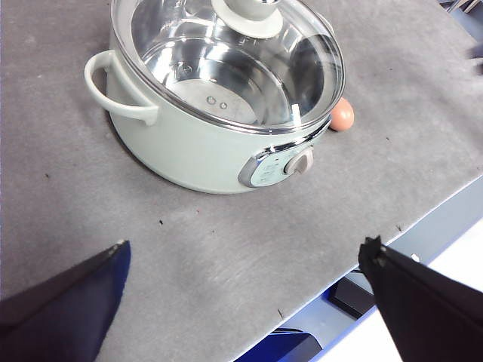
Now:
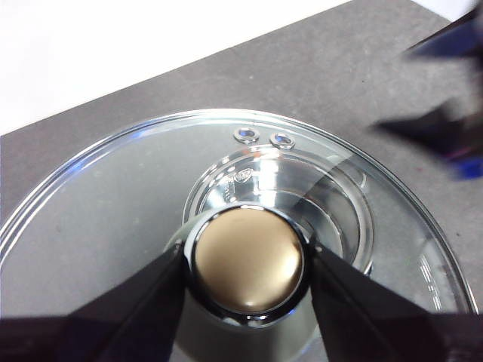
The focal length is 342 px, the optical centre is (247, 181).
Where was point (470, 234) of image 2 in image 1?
[391, 141]
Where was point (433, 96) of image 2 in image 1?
[378, 18]
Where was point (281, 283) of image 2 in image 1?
out of view
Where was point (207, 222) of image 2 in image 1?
moved
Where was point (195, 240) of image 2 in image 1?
moved
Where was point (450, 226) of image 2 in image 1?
[374, 130]
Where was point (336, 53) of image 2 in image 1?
out of view
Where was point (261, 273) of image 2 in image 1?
out of view
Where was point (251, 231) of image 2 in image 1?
out of view
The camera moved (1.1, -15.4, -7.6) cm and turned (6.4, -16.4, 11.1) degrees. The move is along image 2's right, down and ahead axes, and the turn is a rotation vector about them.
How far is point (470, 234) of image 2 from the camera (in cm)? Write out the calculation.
In image 1: (391, 141)
Lens distortion: small
With the camera's turn undone = (391, 141) rotated by (-6.4, 16.4, -11.1) degrees = (513, 134)
Parallax in y = 134 - 234 = -100 px
Pixels from centre = 134 - 181 = -47 px
Depth = (focal length × move down - pixels from centre × move ahead) / parallax = (342 × (-15.4) - (-47) × (-7.6)) / (-100) = (-5266.8 - 357.2) / (-100) = -5624 / (-100) = 56.2 cm
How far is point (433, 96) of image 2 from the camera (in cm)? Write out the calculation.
In image 1: (378, 18)
Lens distortion: small
With the camera's turn undone = (378, 18) rotated by (-6.4, 16.4, -11.1) degrees = (459, 9)
Parallax in y = 9 - 96 = -87 px
Pixels from centre = 9 - 181 = -172 px
Depth = (focal length × move down - pixels from centre × move ahead) / parallax = (342 × (-15.4) - (-172) × (-7.6)) / (-87) = (-5266.8 - 1307.2) / (-87) = -6574 / (-87) = 75.6 cm
